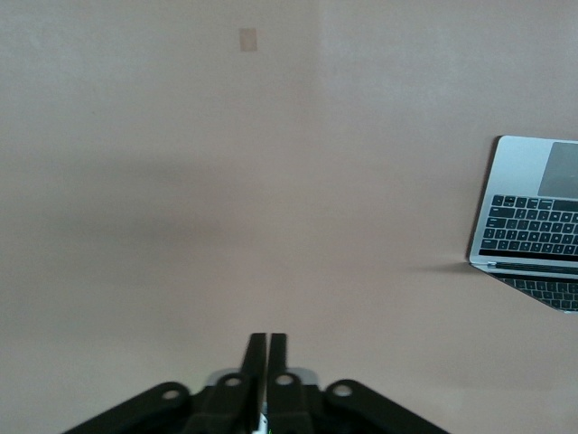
How far is the spot at pixel (328, 85) from the laptop at (533, 218), in mm? Roughly is fine. Don't use digits. three hundred ninety millimetres
What's the distance to the laptop at (533, 218) from the camera position, in mm? Roughly is fine. Don't use digits. five hundred fifty-eight millimetres
Tell me the distance from the viewpoint to the spot at pixel (433, 135). Measure in mm. Roughly is fine. Don't use digits. five hundred twenty-five millimetres
Let me know the depth of the spot at pixel (236, 262). Measure in mm. Roughly is fine. Don't use digits. five hundred ninety-two millimetres
Please tell me the depth of the spot at pixel (328, 85) as seen from the camera. Measure in mm. Roughly is fine. Don't use digits. five hundred five millimetres
Which object, the spot at pixel (205, 312) or the spot at pixel (124, 412), has more distance to the camera? the spot at pixel (205, 312)
Camera distance of the spot at pixel (154, 297), in mm? Roughly is fine. Don't use digits. six hundred thirteen millimetres
How far away from the viewer does the spot at pixel (294, 294) sit, in mm? Roughly is fine. Don't use digits. six hundred nine millimetres
